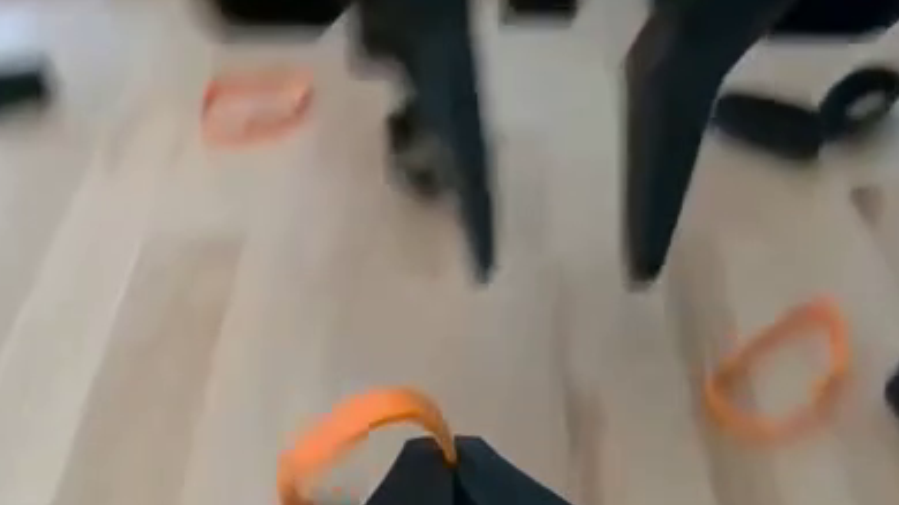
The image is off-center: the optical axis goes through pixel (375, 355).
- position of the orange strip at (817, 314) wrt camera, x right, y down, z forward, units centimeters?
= 17.9, -1.6, 30.1
